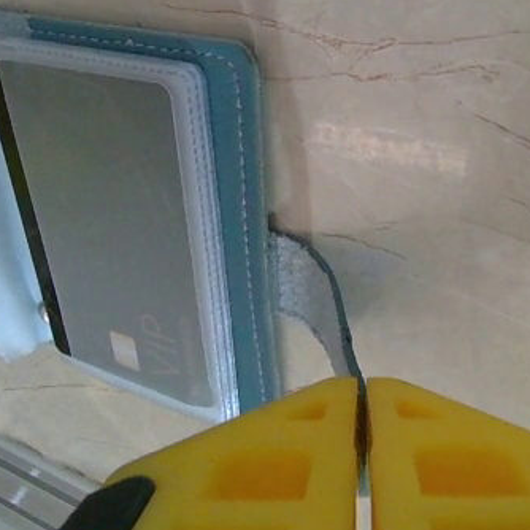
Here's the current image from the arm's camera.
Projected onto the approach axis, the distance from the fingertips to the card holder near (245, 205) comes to 5 centimetres.
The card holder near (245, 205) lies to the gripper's left.
